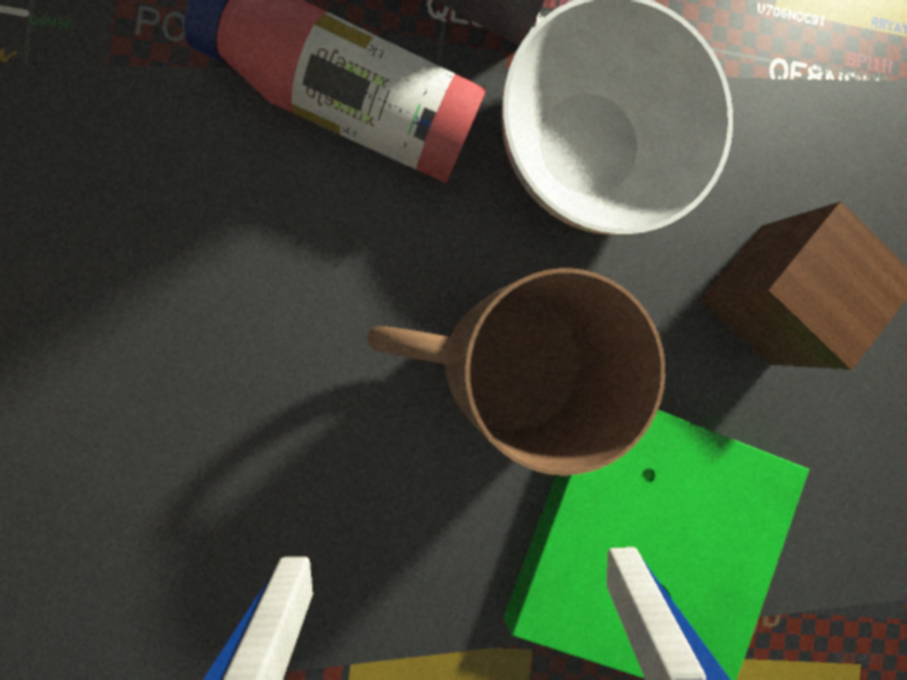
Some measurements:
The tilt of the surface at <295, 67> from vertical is 59 degrees.
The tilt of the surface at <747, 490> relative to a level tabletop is 0 degrees.
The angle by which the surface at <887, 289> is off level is 0 degrees.
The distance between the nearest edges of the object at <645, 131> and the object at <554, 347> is 2.7 cm.
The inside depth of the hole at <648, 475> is 0.3 cm.
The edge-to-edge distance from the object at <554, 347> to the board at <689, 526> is 0.6 cm.
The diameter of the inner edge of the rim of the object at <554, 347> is 7.0 cm.
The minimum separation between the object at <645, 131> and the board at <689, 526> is 7.2 cm.
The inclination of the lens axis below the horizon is 82 degrees.
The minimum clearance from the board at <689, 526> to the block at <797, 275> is 4.5 cm.
